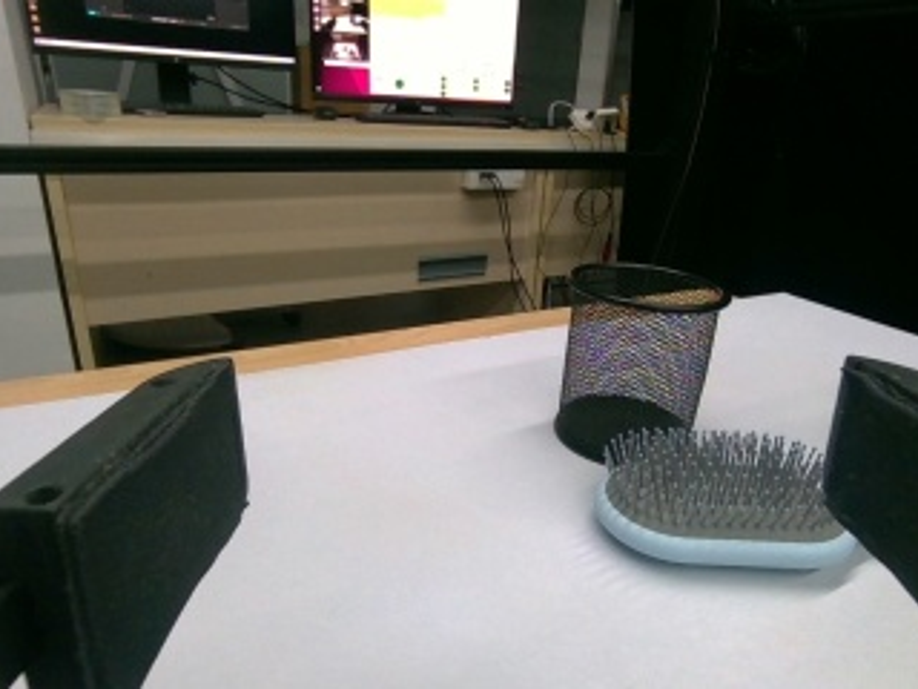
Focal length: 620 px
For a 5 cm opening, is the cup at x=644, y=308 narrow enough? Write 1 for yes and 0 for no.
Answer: 0
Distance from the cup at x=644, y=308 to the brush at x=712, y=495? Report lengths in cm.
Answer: approximately 9.6 cm
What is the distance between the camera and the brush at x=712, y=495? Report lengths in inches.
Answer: approximately 11.3 in
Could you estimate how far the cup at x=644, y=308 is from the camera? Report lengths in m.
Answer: approximately 0.316 m
